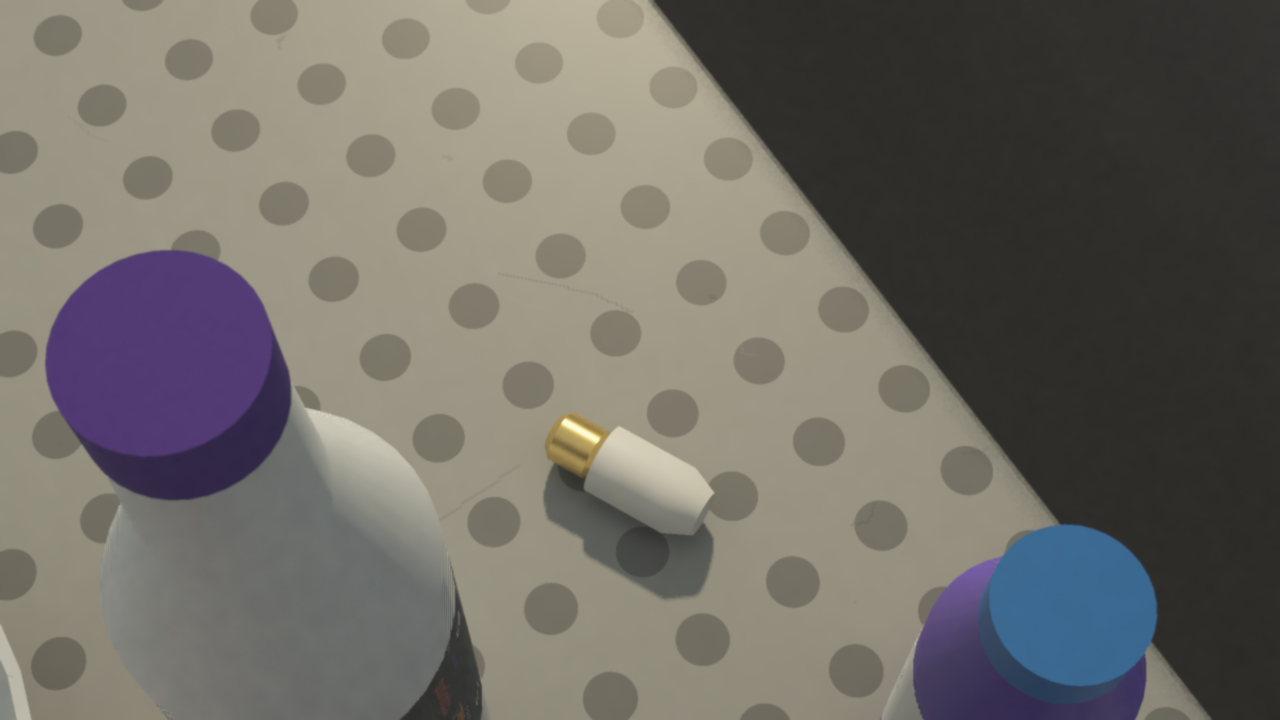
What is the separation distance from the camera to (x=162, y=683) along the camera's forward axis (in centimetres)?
33.8

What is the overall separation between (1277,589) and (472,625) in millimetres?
307

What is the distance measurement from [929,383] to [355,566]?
228 millimetres

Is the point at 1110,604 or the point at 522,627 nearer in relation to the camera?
the point at 1110,604

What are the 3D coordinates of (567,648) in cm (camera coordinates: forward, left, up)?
(49.0, 1.8, -7.0)

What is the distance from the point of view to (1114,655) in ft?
1.178

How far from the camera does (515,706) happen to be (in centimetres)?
48.4

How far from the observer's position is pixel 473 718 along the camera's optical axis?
42.8cm

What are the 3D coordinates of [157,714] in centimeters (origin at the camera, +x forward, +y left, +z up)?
(48.3, 11.5, -8.5)

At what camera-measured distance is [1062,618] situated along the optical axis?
362mm

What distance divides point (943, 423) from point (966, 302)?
265 mm

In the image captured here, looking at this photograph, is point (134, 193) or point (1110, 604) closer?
point (1110, 604)

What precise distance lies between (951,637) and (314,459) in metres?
0.143

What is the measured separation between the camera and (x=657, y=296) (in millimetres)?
528

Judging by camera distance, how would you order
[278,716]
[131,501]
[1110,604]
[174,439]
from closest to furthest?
1. [174,439]
2. [131,501]
3. [278,716]
4. [1110,604]

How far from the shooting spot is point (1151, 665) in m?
0.489

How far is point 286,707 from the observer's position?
13.25 inches

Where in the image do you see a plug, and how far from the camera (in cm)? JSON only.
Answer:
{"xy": [631, 474], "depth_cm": 48.9}
